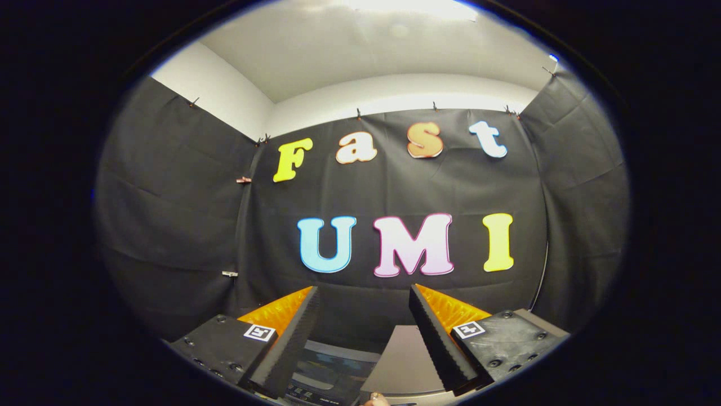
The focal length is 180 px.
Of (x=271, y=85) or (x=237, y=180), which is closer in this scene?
(x=237, y=180)

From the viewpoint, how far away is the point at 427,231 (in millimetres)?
768

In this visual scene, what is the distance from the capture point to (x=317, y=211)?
946 mm

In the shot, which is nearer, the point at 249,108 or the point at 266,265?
the point at 266,265

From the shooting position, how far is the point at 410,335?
34.3cm

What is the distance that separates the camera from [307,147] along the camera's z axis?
3.706ft

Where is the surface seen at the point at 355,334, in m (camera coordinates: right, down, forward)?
(-0.049, 0.672, 0.688)

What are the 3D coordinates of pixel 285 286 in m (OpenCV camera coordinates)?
(-0.433, 0.472, 0.861)

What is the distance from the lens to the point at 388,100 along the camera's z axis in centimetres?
153.4

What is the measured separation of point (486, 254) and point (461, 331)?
0.776 meters

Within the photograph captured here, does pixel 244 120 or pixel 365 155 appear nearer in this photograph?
pixel 365 155

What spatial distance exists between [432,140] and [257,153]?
1317 mm

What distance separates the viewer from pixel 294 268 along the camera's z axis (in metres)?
0.880

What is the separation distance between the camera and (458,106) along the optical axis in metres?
0.978

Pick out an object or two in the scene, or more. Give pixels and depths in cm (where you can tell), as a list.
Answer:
- small square marker (259, 332): 6.2 cm
- ceiling (360, 51)
- white wall (225, 90)
- pale grey tilted plate (403, 361)
- washing machine (332, 375)

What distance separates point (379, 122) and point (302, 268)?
1.079 meters

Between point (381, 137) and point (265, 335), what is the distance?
1104mm

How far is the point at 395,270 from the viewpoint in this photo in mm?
752
